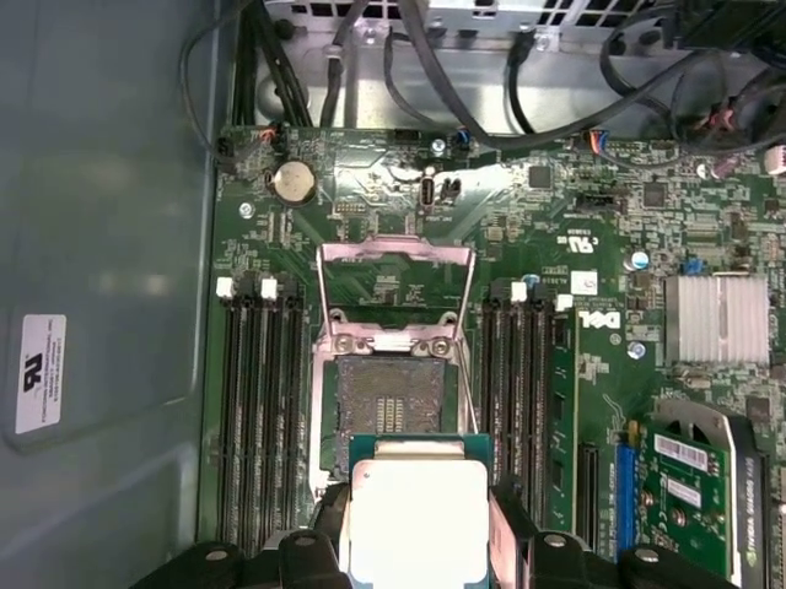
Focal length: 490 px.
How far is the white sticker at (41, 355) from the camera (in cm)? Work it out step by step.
Physical size ~ 3.0 cm
Endpoints: (37, 429), (44, 315)
Size in pixels = sqrt((44 - 37)**2 + (429 - 315)**2) = 114 px
Depth = focal length * physical size / size in pixels = 490 * 3.0 / 114 = 12.9 cm
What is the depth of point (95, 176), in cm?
14.7
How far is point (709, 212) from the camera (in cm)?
24.4
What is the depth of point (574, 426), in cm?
20.6
